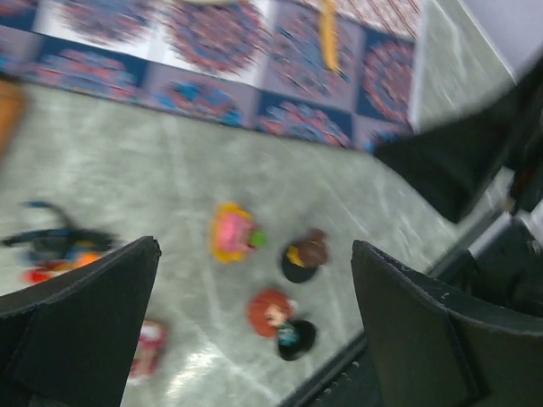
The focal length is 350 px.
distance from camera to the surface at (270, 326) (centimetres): 33.3
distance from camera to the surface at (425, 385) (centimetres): 7.9
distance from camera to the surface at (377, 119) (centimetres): 41.8
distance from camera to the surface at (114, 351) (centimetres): 10.8
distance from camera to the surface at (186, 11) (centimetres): 38.8
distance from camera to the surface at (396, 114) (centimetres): 42.7
